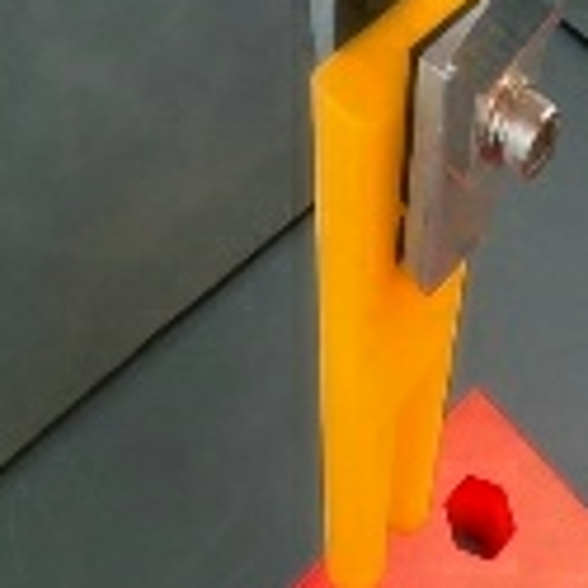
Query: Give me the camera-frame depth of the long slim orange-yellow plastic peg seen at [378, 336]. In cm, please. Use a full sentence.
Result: The camera is separated from the long slim orange-yellow plastic peg seen at [378, 336] by 16 centimetres.
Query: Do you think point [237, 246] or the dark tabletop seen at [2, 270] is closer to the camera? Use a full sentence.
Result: Between point [237, 246] and the dark tabletop seen at [2, 270], the one closer to the camera is the dark tabletop seen at [2, 270].
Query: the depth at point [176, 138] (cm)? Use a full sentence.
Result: The z-distance from the camera to point [176, 138] is 46 centimetres.
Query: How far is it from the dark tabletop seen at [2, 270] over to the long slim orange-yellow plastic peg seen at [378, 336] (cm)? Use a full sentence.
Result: From the dark tabletop seen at [2, 270] to the long slim orange-yellow plastic peg seen at [378, 336] it is 31 centimetres.
